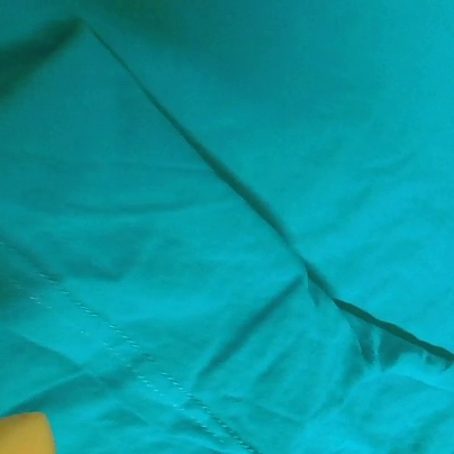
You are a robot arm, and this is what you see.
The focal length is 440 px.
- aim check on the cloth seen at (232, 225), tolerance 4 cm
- yes
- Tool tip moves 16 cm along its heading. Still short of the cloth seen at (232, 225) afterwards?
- no
